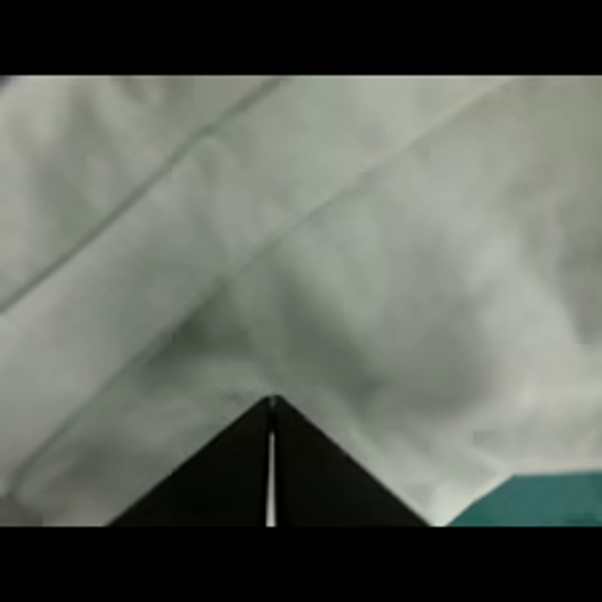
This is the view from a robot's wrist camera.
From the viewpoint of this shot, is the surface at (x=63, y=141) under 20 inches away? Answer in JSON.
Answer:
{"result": true}
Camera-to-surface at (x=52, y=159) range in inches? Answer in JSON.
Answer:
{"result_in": 6.5}
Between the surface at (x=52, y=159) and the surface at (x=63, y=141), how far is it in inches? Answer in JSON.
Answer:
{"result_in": 0.2}
